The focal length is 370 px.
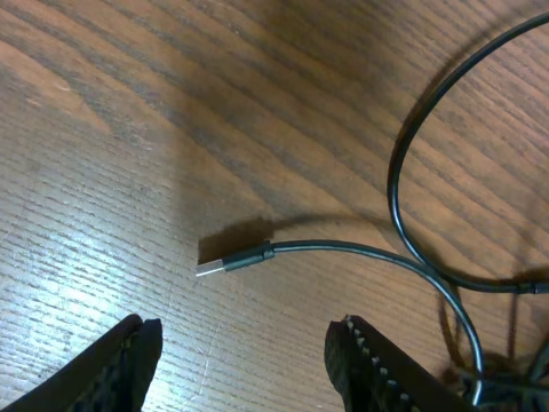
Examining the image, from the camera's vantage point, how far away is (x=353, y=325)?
0.302 feet

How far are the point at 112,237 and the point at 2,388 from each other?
0.085 m

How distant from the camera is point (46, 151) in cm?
14.7

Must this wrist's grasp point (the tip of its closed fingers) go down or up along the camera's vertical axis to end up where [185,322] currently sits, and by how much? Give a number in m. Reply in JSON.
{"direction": "down", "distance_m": 0.021}

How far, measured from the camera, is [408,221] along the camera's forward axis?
0.632 ft

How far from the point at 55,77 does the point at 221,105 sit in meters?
0.069

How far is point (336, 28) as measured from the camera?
170mm

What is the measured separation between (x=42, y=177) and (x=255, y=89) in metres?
0.099

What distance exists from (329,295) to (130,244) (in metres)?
0.099

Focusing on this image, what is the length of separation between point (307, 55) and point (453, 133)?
3.30 inches

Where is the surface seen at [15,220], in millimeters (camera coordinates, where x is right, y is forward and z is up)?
(-109, 148, -6)

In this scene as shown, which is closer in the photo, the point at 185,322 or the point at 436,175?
the point at 185,322

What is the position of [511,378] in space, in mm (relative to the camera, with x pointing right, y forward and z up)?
(136, 222, -99)

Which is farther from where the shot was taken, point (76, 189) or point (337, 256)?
point (337, 256)

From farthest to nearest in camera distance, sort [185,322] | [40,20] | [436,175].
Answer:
[436,175] > [185,322] > [40,20]

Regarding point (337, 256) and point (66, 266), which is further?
point (337, 256)

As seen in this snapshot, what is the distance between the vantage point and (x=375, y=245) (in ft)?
0.624

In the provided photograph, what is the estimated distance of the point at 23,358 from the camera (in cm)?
15.6

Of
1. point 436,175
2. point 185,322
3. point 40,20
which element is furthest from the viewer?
point 436,175

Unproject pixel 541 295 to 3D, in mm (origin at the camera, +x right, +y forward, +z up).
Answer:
(150, 220, -51)

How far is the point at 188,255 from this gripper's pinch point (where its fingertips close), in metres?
0.080

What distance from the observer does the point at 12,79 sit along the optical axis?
0.140 meters

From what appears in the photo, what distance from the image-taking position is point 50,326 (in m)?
0.157

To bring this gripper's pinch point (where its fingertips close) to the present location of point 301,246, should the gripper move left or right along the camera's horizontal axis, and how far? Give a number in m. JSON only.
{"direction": "right", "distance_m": 0.021}

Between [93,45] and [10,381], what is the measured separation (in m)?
0.152

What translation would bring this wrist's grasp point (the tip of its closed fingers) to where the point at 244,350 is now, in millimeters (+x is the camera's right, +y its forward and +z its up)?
(-7, 86, -37)

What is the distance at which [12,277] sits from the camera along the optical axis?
0.494 ft
